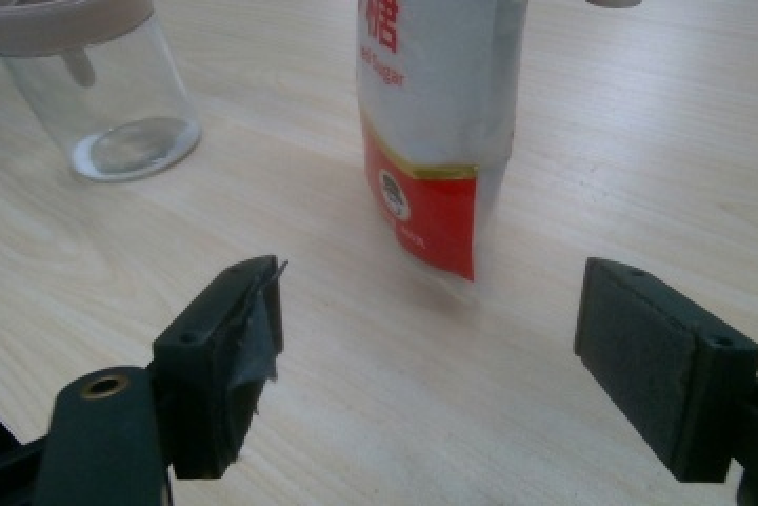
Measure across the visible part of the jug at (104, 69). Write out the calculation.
Physical size ≈ 7.5 cm
Edges: (26, 100), (167, 45)
Size in pixels = √((167 - 26)² + (100 - 45)²) = 151 px
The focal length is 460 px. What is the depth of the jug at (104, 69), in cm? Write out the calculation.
Depth = focal length × physical size / size in pixels = 460 × 7.5 / 151 = 22.8 cm
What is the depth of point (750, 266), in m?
0.194
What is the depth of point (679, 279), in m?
0.192
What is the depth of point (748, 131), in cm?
25.8
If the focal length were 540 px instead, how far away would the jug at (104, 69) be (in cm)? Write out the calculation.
Depth = focal length × physical size / size in pixels = 540 × 7.5 / 151 = 26.8 cm
